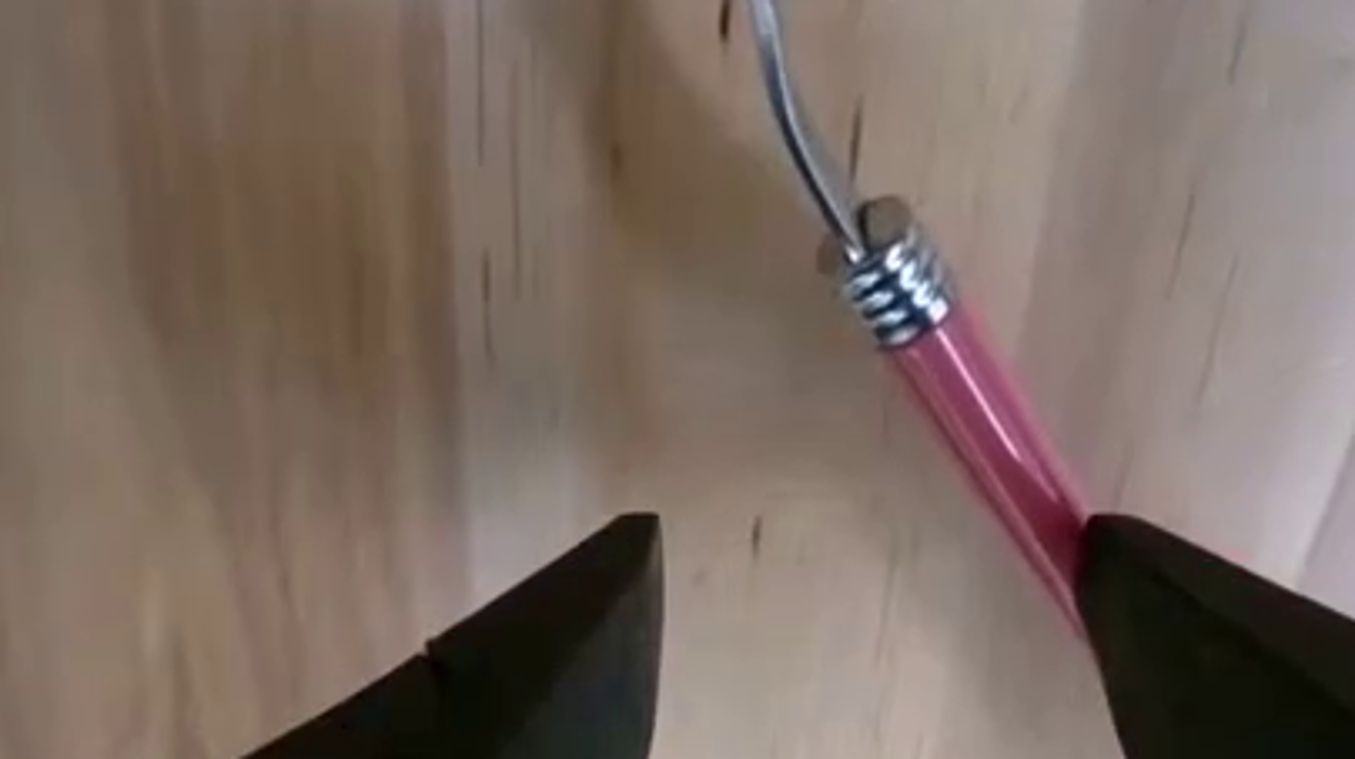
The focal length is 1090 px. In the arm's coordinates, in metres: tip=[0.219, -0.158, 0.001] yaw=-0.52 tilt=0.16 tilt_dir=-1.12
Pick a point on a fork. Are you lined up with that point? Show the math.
Fork: at (941, 369)
Spot straight below the gripper: (859, 482)
Error right in the picture ≈ 0.006 m
Error up in the picture ≈ 0.017 m
Picture right, in the arm's axes = (cos(yaw), sin(yaw)) = (cos(-0.52), sin(-0.52)) = (0.868, -0.497)
Picture up, in the arm's axes = (-sin(yaw), cos(yaw)) = (0.497, 0.868)
Move = error right * picture right + error up * picture up = 0.006 * (0.868, -0.497) + 0.017 * (0.497, 0.868) = (0.014, 0.012) m
New position = tip + move = (0.219, -0.158) + (0.014, 0.012) = (0.233, -0.146) m
Distance to move = sqrt(0.014^2 + 0.012^2) = 0.018 m
Lined up (within 0.02 m)? 0.018 < 0.02, so yes
